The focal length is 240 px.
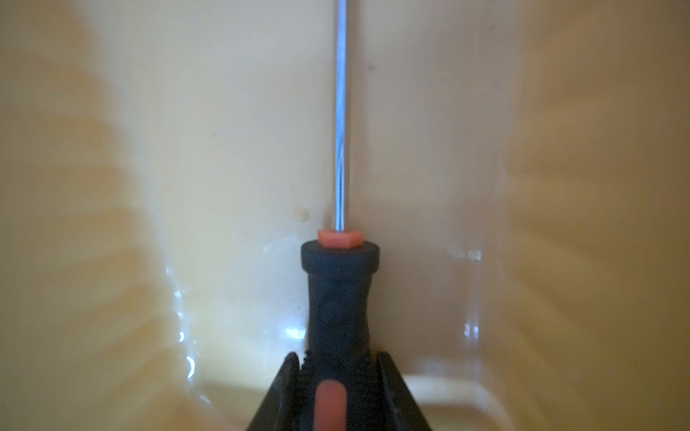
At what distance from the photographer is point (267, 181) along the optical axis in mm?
90

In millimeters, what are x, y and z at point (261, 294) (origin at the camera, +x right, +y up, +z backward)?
(-33, -28, -103)

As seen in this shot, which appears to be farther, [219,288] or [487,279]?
[219,288]

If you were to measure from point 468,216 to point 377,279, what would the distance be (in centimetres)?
3.8

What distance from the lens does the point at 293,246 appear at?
95mm

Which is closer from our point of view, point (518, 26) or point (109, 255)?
point (518, 26)

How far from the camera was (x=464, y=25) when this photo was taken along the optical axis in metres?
0.07

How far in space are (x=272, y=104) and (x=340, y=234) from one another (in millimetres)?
48

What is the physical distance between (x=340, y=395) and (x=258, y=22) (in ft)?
0.36

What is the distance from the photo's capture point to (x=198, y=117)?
88 mm

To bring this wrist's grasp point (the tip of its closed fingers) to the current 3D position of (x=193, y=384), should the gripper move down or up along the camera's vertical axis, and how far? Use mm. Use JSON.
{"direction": "down", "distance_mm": 24}

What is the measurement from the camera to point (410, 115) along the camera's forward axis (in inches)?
2.98

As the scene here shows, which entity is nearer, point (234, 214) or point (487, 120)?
point (487, 120)

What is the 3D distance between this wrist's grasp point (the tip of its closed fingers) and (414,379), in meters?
0.03

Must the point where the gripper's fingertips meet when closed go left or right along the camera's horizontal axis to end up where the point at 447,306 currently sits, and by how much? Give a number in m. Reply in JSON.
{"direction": "right", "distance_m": 0.041}

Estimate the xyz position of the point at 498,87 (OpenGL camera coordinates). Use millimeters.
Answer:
(46, 37, -69)

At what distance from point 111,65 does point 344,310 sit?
11.6 cm

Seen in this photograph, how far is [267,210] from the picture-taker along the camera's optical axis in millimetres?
93

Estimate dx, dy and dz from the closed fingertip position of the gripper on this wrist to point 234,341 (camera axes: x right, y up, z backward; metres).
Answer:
(-0.048, -0.001, -0.018)

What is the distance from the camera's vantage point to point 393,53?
73 mm

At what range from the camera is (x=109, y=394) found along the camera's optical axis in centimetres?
9.0

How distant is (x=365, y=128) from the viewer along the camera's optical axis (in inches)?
3.12

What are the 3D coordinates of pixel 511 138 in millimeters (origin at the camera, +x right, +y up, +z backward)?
(50, 24, -71)

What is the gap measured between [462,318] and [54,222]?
5.57 inches

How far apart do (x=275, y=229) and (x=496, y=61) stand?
87 millimetres
